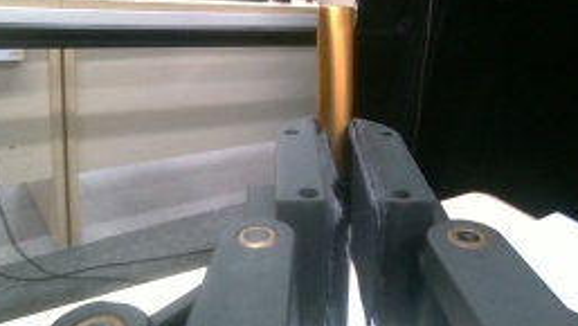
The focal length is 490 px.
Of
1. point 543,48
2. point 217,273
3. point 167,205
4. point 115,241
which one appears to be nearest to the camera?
point 217,273

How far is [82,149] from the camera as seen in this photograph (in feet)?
4.54

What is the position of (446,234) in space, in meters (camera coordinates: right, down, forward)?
(0.023, 0.010, 0.072)

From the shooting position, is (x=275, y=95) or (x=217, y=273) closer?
(x=217, y=273)

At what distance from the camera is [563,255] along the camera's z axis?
50.7cm

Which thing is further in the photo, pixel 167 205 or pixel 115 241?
pixel 167 205

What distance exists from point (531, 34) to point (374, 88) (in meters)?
0.44

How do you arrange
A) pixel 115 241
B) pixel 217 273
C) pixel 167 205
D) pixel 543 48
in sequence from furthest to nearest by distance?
pixel 167 205 → pixel 115 241 → pixel 543 48 → pixel 217 273

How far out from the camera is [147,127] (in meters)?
1.49

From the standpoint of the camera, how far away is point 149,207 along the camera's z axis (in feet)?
5.70

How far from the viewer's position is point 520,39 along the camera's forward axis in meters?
1.30

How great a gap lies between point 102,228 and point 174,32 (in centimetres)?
87.2

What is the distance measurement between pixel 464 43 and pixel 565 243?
1007 millimetres

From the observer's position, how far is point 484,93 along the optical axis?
141.4 cm

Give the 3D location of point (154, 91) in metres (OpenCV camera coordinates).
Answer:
(-0.408, -0.218, 1.456)

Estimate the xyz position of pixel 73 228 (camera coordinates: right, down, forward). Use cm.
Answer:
(-65.3, 19.6, 147.9)

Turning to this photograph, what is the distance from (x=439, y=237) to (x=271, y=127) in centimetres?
175.8

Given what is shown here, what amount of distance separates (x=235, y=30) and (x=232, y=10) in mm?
445

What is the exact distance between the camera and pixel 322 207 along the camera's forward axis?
77 mm

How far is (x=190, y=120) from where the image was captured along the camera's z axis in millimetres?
1581

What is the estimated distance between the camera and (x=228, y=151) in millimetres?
2028

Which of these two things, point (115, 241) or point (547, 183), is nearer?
point (547, 183)

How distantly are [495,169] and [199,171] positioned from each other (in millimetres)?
1085
